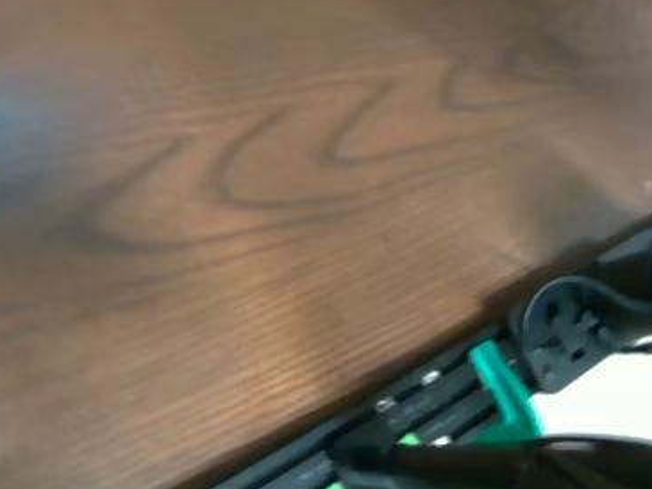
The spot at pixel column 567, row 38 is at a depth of 62.7 centimeters.
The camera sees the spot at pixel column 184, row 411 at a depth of 33.3 centimeters.
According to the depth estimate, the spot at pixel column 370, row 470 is 33.0 centimeters from the camera.
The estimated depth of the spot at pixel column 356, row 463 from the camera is 33.9 centimeters.
